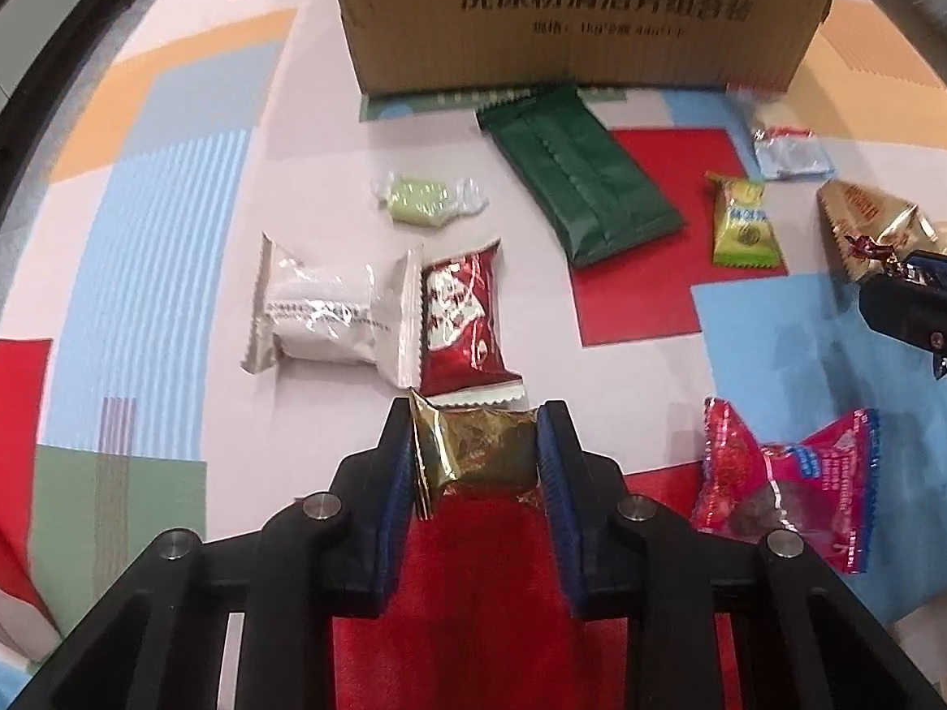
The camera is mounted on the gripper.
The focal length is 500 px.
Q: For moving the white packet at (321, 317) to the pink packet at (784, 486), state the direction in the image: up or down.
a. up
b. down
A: b.
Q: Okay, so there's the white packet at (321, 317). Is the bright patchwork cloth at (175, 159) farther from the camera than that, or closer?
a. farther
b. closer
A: a.
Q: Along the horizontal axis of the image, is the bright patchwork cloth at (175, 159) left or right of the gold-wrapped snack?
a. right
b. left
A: b.
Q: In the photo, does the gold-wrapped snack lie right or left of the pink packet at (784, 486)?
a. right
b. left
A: b.
